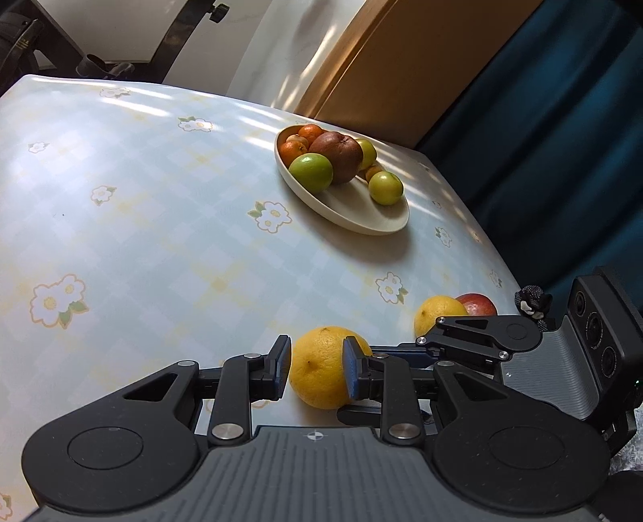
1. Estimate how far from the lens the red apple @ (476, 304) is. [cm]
30.3
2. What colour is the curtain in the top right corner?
Dark teal blue
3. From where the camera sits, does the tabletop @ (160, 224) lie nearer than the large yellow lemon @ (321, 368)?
No.
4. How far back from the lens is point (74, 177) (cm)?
19.3
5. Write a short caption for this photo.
A black robotic gripper reaches over a sunlit table with fruit on it.
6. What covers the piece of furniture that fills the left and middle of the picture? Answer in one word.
Tablecloth
